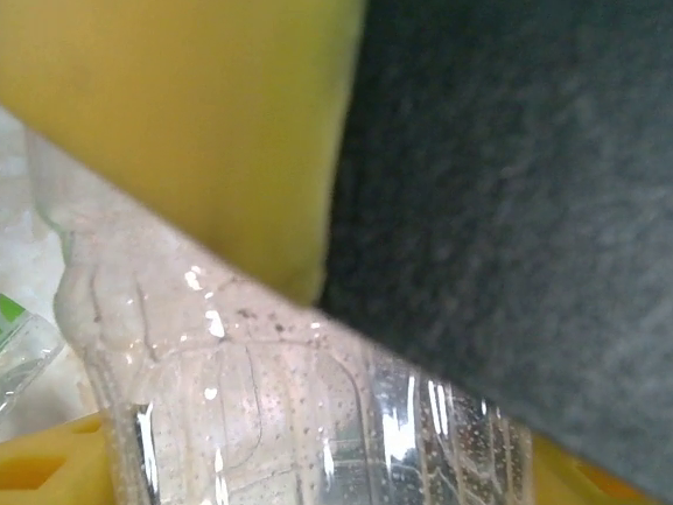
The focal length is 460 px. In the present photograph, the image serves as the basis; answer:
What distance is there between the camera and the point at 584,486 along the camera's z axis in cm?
6.3

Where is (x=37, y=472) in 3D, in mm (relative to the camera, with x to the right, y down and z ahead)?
(-47, 35, 69)

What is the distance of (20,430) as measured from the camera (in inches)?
8.98

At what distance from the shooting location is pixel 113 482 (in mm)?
67

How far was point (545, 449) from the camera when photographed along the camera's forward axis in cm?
7.3

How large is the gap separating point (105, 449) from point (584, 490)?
0.234ft

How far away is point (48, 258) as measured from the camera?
27.4 centimetres

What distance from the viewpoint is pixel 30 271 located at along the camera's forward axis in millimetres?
265

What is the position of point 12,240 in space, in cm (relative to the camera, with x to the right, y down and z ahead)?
(-19.3, -0.7, 26.4)

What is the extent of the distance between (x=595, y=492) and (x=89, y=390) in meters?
0.272

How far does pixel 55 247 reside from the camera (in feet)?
0.921

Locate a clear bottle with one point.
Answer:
(306, 437)

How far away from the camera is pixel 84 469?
0.064m
